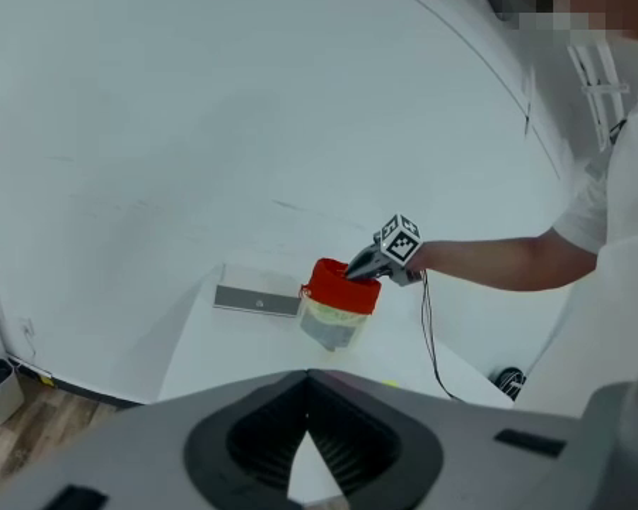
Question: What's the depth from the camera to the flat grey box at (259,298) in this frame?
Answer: 55.7 cm.

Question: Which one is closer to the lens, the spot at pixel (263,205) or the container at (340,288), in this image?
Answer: The container at (340,288).

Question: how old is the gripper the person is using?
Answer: i can't tell its age from a photo.

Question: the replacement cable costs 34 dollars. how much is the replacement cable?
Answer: it costs 34 dollars.

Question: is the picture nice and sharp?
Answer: no, it looks a bit soft and blurry.

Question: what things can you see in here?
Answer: gripper jaws, container, box, table, person, cable

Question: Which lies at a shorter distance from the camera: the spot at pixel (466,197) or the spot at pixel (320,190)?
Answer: The spot at pixel (320,190).

